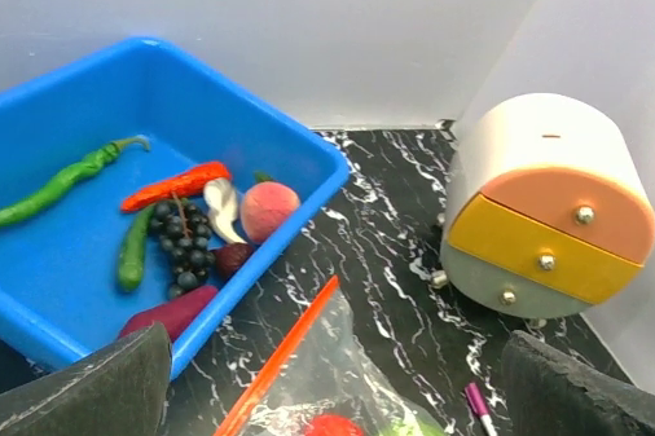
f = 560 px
The thin red-orange closure strip is to the right of the end effector, true?
Answer: No
How far forward until the jaws are level with the thin red-orange closure strip? Round it.
Answer: 9cm
